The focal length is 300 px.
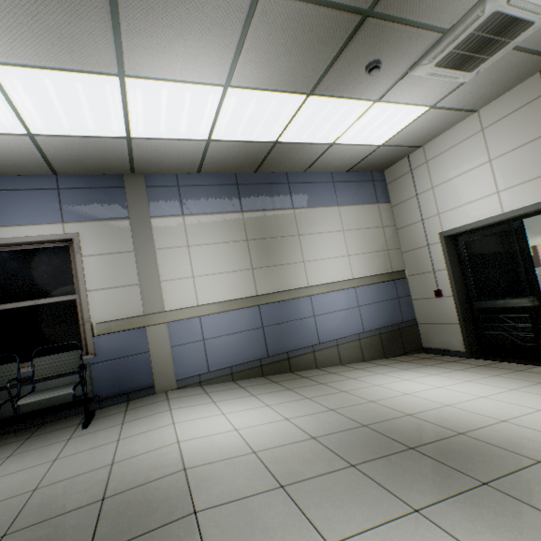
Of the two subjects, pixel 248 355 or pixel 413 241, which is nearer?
pixel 248 355

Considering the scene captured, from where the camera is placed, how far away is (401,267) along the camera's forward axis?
6.34 m

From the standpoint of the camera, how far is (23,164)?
149 inches

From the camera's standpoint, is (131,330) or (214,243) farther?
(214,243)

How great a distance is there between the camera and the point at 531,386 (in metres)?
3.43

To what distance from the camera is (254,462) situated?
2.03m

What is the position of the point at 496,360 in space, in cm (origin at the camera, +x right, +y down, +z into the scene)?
(365, 147, 491)

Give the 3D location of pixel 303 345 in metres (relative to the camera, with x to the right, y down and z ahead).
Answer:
(0.57, 1.32, 5.22)

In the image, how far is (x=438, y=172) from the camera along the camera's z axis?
17.9 feet

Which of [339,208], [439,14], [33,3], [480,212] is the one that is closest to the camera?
[33,3]

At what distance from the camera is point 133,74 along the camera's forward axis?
9.09 ft

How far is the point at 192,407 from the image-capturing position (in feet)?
11.1

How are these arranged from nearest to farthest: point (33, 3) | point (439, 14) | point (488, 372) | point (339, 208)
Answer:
point (33, 3) < point (439, 14) < point (488, 372) < point (339, 208)

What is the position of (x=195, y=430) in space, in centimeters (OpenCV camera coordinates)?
(-70, 147, 270)

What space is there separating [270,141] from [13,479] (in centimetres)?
463

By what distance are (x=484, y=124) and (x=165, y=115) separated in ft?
15.2

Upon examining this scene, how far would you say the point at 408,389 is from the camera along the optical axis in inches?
141

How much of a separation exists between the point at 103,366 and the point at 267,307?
2570mm

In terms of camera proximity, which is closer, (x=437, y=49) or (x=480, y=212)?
(x=437, y=49)

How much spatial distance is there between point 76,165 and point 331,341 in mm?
4824

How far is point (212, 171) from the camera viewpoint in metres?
5.00

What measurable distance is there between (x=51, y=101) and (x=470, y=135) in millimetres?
5678

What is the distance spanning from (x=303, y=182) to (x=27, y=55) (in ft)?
13.9
